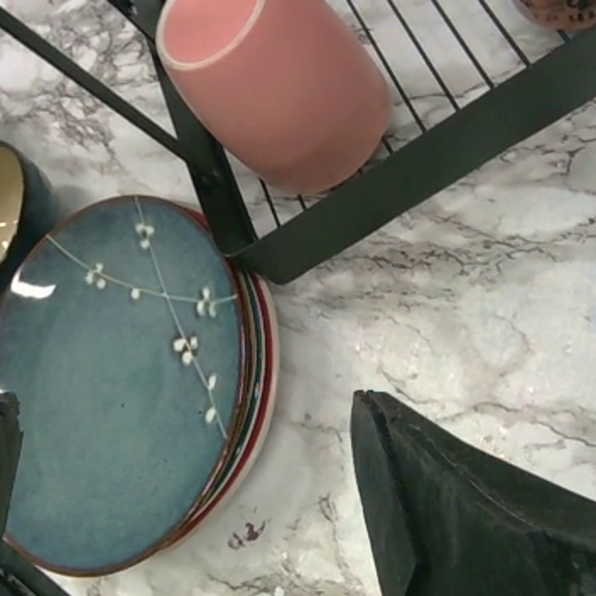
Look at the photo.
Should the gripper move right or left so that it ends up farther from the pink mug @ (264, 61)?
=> left
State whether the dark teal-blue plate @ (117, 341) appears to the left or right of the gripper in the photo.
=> left
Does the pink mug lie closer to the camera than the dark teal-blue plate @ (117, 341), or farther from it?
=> closer
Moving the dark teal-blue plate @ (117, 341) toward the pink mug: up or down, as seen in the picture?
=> up
